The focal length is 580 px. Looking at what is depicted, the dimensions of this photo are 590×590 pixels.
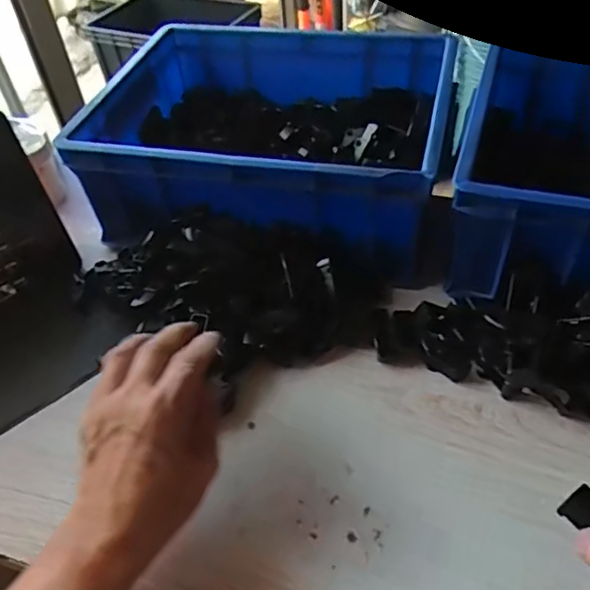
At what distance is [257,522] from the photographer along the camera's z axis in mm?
397

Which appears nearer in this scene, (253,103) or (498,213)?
(498,213)

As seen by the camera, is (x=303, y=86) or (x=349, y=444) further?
(x=303, y=86)

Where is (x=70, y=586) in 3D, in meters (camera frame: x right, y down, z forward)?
(-0.123, 0.160, 0.316)

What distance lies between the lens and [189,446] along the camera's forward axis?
351mm

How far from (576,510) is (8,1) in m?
1.06

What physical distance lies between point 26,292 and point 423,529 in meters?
0.42

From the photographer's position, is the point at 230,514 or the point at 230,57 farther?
the point at 230,57

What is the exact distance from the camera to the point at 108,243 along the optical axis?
0.61 m

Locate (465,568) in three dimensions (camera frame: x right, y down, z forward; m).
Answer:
(0.109, 0.175, 0.370)

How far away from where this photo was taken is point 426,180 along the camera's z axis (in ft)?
1.47

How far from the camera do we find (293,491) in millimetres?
412

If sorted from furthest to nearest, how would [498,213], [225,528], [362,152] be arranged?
1. [362,152]
2. [498,213]
3. [225,528]

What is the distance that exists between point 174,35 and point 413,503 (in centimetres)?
57.8

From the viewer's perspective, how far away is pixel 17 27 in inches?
38.34

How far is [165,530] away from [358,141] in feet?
1.44

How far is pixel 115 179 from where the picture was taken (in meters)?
0.53

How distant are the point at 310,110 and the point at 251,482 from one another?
17.10 inches

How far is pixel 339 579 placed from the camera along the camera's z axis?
0.37 meters

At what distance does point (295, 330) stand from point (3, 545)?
0.867 ft

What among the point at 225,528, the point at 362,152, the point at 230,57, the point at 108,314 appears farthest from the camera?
the point at 230,57

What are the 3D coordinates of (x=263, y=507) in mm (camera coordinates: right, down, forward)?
(-22, 149, 404)

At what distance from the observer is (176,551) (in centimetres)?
37.5
